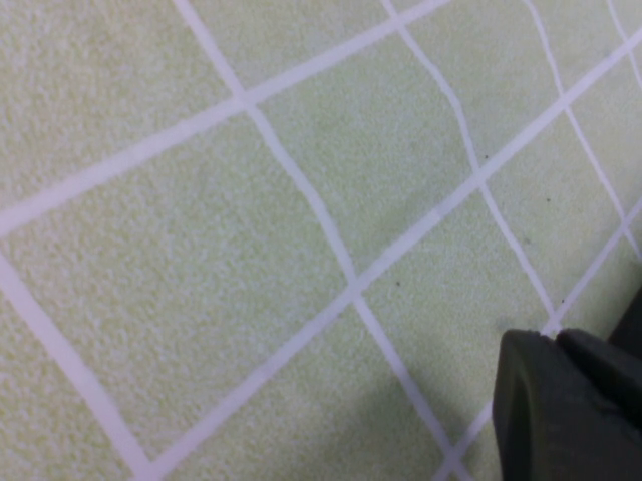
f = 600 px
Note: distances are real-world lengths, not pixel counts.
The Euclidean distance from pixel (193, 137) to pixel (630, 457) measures 8 centimetres.
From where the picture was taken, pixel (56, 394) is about 8 centimetres away.
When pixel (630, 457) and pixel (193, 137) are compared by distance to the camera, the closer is pixel (630, 457).
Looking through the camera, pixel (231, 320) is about 10 centimetres away.
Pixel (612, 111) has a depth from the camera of 18 centimetres.
